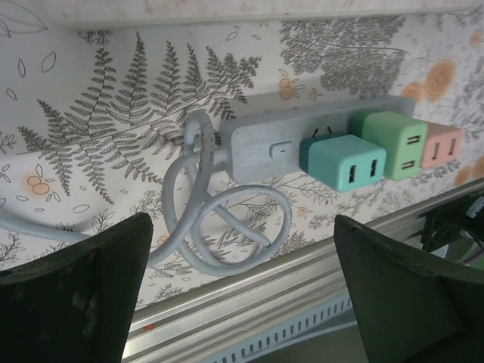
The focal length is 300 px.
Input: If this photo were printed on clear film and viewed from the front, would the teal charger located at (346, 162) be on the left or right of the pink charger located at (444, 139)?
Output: Left.
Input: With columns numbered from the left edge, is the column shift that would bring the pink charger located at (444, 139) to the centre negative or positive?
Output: Negative.
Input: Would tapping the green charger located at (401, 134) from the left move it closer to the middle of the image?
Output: No.
